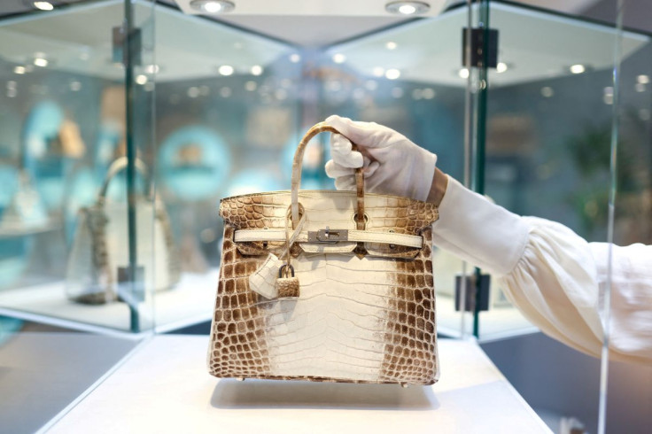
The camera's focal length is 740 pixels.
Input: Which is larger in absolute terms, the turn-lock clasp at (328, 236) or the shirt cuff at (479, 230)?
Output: The shirt cuff
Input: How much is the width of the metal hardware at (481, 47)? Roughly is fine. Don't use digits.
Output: Fifty-two millimetres
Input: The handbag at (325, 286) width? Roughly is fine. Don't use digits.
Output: Two hundred thirty-five millimetres
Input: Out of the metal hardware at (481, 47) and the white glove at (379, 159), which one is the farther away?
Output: The metal hardware
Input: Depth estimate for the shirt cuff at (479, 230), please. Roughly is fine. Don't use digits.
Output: Nine hundred twenty-three millimetres
